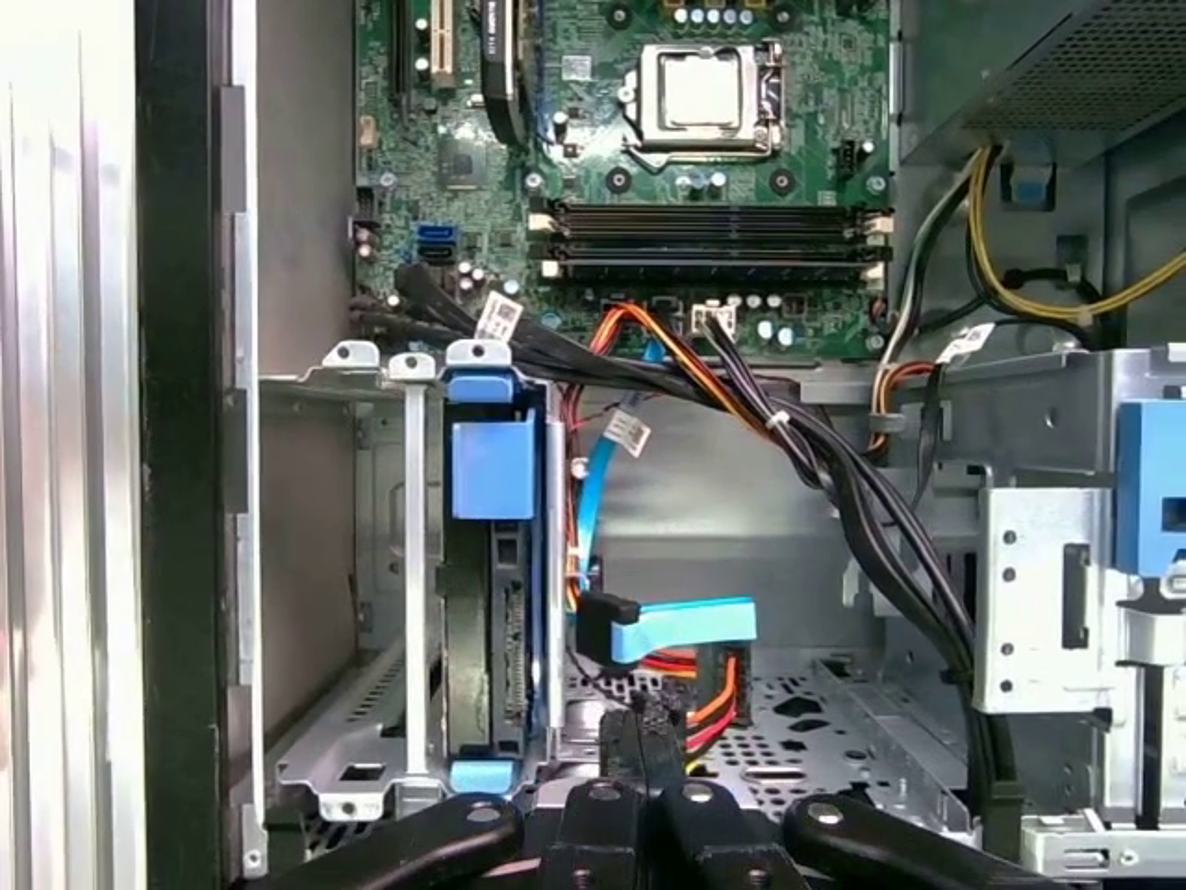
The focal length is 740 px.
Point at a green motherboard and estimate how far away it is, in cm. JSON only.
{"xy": [438, 171], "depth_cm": 33.3}
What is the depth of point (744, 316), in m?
0.34
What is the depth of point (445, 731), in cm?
20.4
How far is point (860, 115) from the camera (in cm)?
33.6
